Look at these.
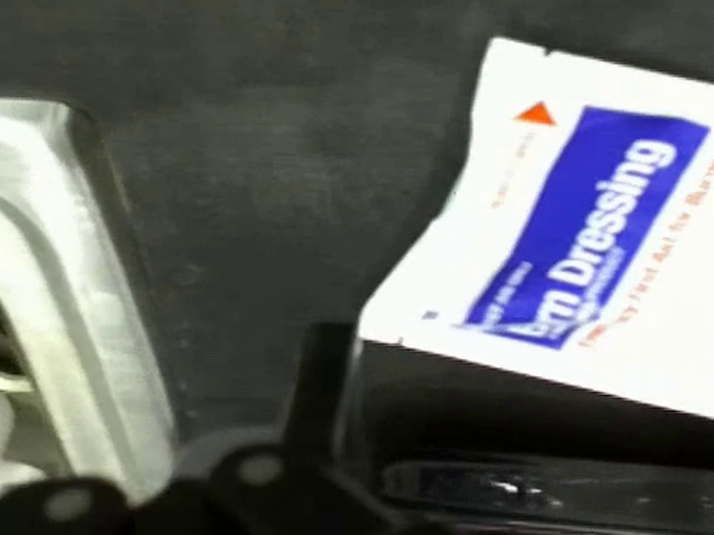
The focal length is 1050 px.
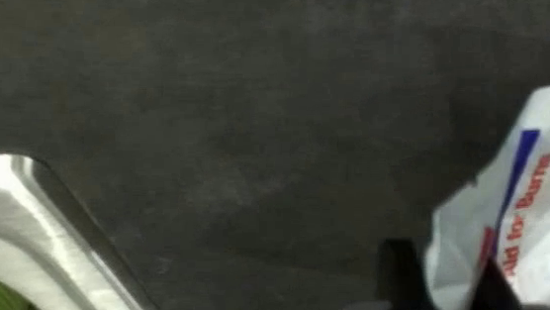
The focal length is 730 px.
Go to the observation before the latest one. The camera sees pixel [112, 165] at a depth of 26 centimeters.
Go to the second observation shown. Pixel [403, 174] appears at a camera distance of 22 centimeters.
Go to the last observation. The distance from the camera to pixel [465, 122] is 20 centimeters.
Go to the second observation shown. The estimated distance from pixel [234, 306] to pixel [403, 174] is 9 centimeters.
